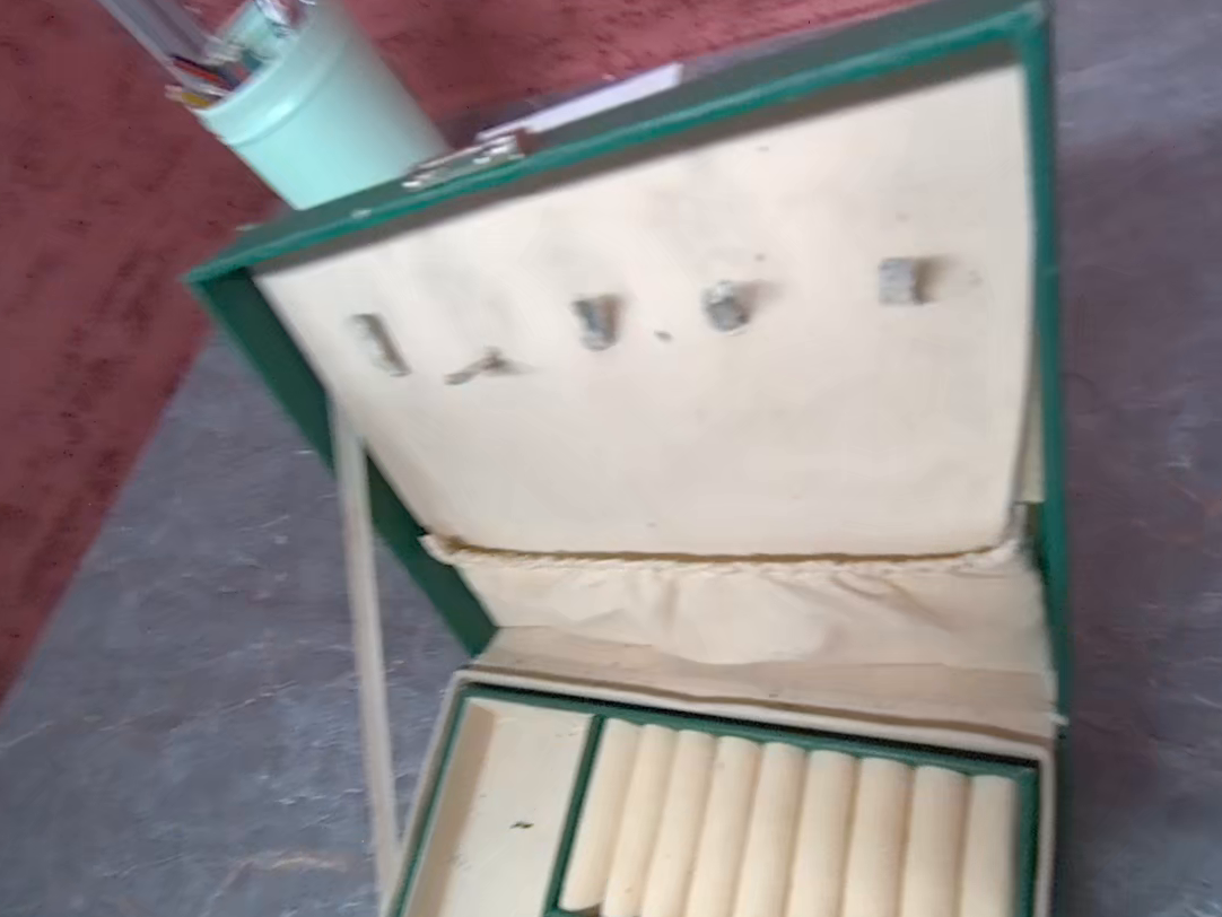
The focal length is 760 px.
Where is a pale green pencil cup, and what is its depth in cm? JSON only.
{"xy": [324, 121], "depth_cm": 44.0}
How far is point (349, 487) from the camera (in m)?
0.27
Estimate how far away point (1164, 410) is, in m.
0.30
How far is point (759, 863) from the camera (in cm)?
24.2
